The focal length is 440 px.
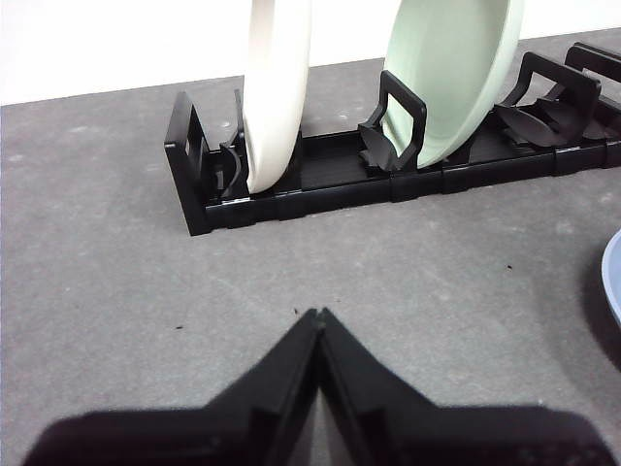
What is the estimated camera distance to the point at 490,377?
230 millimetres

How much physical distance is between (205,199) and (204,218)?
0.016 m

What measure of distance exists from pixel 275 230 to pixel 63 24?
1.713 feet

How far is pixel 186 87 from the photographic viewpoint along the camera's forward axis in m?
0.674

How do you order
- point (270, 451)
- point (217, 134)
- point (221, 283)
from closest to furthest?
point (270, 451) → point (221, 283) → point (217, 134)

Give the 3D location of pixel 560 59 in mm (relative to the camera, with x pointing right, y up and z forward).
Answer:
(362, 260, 660)

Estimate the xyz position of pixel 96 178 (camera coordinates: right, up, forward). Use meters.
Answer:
(-0.222, 0.056, 0.445)

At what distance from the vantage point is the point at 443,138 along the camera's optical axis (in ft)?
1.138

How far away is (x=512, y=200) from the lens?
1.185ft

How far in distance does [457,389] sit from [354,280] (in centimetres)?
9.7

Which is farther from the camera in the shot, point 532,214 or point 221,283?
point 532,214

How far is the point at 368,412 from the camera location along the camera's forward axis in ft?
0.218

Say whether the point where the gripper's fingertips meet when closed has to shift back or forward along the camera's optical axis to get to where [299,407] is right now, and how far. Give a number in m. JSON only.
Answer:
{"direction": "back", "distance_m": 0.033}

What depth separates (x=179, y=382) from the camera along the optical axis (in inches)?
9.42

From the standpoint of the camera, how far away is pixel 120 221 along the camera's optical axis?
1.228 feet

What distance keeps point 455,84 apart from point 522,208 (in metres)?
0.114

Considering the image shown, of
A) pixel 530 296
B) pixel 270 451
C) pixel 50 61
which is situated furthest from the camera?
pixel 50 61

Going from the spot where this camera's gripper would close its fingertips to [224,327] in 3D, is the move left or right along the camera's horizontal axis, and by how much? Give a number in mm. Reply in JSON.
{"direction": "left", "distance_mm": 58}

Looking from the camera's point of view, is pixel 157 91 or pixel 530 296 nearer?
pixel 530 296

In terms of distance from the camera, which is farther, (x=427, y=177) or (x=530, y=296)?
(x=427, y=177)

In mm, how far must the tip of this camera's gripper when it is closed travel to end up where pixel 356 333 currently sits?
140

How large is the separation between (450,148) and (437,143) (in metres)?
0.025

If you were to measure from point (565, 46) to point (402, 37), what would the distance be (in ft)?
1.422

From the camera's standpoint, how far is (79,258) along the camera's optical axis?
335mm

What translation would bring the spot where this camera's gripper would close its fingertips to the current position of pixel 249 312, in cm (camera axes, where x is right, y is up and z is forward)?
(-4.4, -2.0, 15.5)

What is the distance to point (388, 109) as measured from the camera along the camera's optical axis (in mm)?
444

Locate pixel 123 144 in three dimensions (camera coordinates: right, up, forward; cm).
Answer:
(-22.3, 10.3, 51.0)
